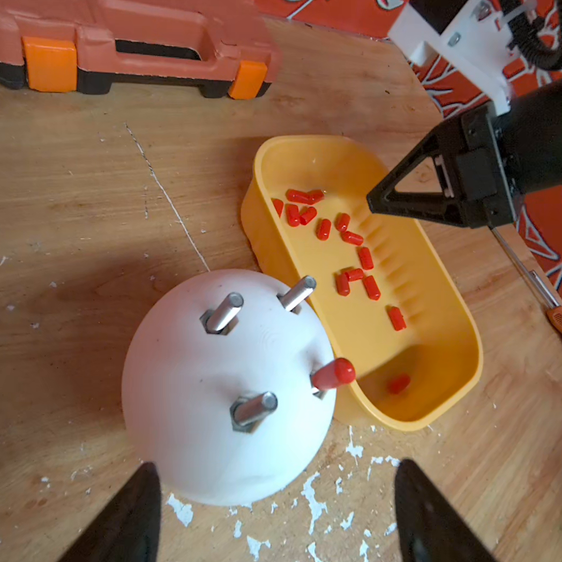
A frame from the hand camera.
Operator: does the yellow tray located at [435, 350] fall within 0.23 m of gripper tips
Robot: nope
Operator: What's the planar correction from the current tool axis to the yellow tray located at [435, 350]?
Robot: 0.155 m right; 0.131 m down
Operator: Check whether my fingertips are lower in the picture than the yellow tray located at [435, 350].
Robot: yep
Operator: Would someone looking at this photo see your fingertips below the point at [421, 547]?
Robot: nope
